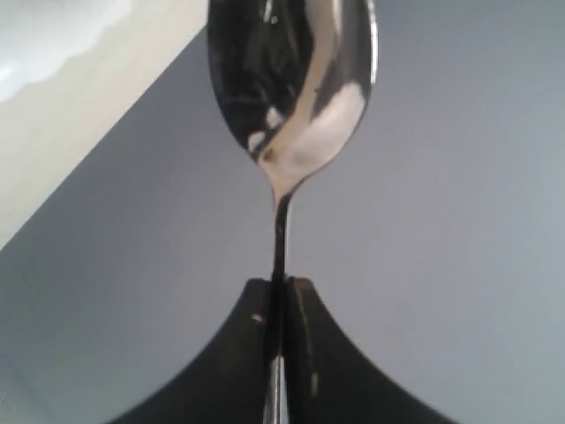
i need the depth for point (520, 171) 525 millimetres.
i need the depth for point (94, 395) 666 millimetres.
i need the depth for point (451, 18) 526 millimetres.
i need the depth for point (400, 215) 556 millimetres.
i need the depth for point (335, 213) 573 millimetres.
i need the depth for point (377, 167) 558 millimetres.
